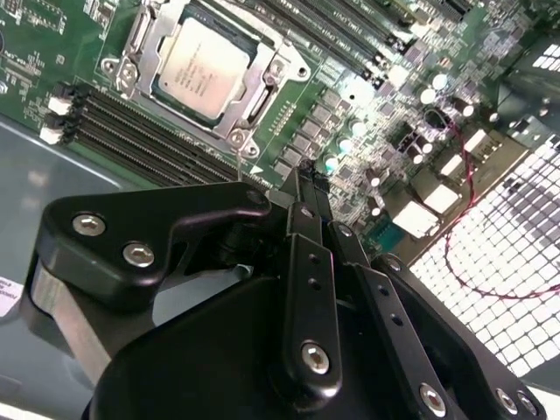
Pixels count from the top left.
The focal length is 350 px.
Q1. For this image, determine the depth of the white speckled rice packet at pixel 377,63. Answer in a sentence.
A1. I'd need a view that shows the white speckled rice packet, and this one doesn't.

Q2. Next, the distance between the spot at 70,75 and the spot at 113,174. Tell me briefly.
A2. Roughly 6.3 cm.

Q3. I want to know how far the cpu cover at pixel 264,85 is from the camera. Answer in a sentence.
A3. It's roughly 19.2 cm from the lens.

